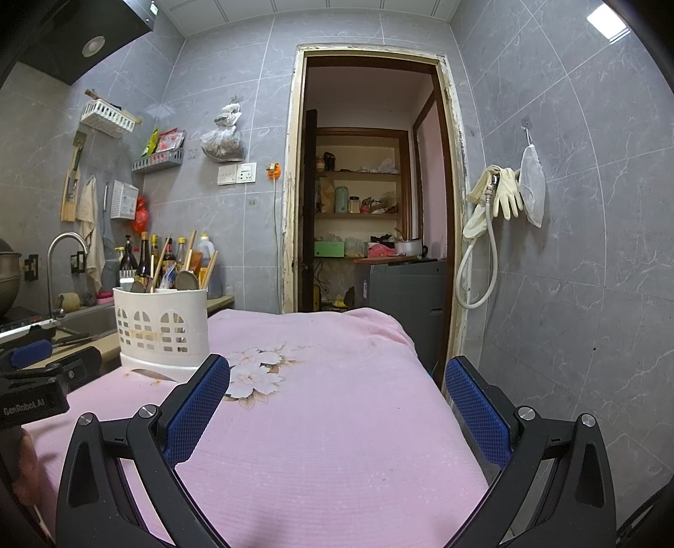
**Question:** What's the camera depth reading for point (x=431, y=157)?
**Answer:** That's 64.7 in.

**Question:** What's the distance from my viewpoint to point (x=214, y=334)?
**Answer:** Somewhere near 20.1 in.

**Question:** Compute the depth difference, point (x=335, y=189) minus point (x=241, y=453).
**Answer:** Point (x=335, y=189) sits 81.4 in further back.

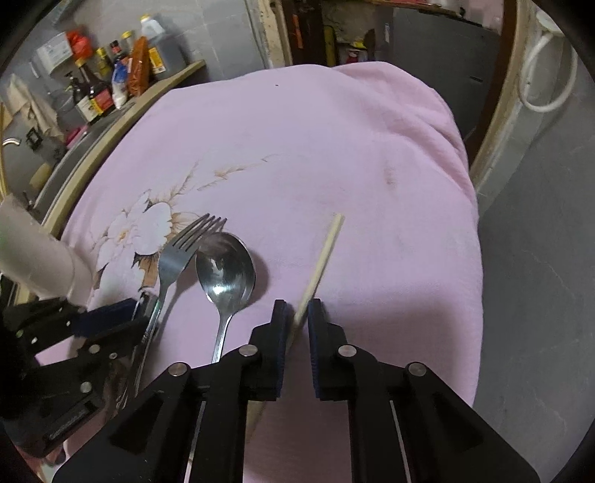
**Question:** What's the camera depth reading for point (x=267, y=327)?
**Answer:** That's 3.8 in.

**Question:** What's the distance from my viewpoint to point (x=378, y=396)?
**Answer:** Somewhere near 2.2 in.

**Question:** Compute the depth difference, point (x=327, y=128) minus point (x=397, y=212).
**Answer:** Point (x=327, y=128) sits 1.9 in further back.

